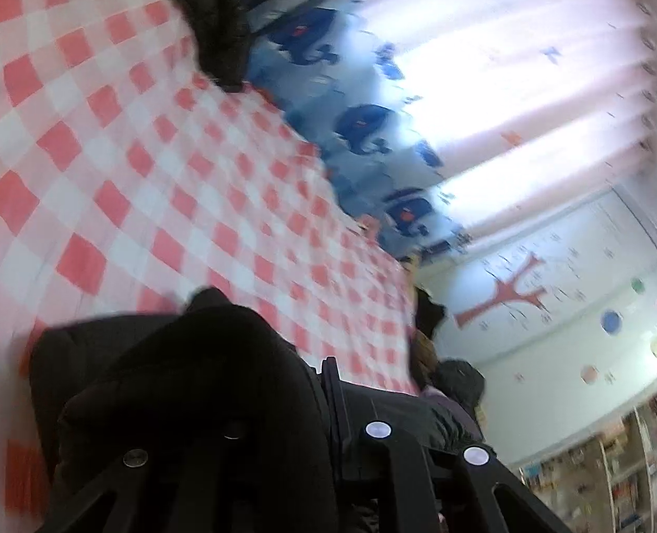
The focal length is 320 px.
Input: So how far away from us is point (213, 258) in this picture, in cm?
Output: It's about 54.3 cm away.
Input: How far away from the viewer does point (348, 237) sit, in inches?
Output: It's 47.4 in away.
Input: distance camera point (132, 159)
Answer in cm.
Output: Looks like 42.9 cm.
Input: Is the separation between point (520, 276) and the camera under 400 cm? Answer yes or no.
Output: yes
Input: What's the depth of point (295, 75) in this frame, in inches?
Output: I'd estimate 37.8 in.
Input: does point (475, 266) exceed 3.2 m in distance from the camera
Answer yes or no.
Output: no
